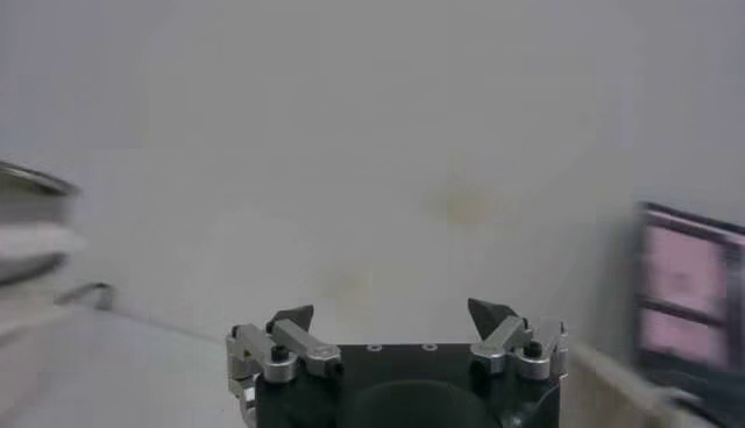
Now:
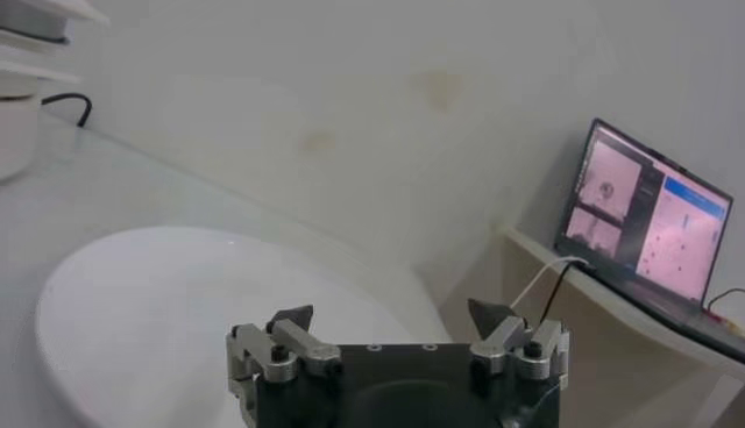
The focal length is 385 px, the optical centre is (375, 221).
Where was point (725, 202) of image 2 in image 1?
out of view
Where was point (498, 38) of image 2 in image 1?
[510, 141]
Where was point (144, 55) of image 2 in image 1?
[161, 227]
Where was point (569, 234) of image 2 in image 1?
[649, 345]
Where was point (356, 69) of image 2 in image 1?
[368, 201]
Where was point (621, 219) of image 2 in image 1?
[711, 314]
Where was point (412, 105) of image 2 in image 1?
[433, 225]
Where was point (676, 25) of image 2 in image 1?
[705, 87]
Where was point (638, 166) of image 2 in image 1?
[712, 246]
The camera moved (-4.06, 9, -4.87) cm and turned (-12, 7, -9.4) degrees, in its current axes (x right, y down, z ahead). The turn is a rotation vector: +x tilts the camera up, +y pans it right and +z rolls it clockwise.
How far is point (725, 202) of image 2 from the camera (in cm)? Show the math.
Match in image 1: out of view, so can't triangulate
Estimated depth ≈ 77.3 cm
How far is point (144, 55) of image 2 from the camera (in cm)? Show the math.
Match in image 1: (161, 227)
Lens distortion: small
Without the rotation = (161, 227) rotated by (12, -7, 9.4) degrees = (96, 99)
Disparity in x = 96 - 144 = -48 px
Pixels from centre = 96 - 375 = -279 px
Depth = (focal length × move right - pixels from centre × move ahead) / disparity = (385 × (-4.06) - (-279) × (-4.87)) / (-48) = (-1563.1 - 1358.73) / (-48) = -2921.83 / (-48) = 60.9 cm
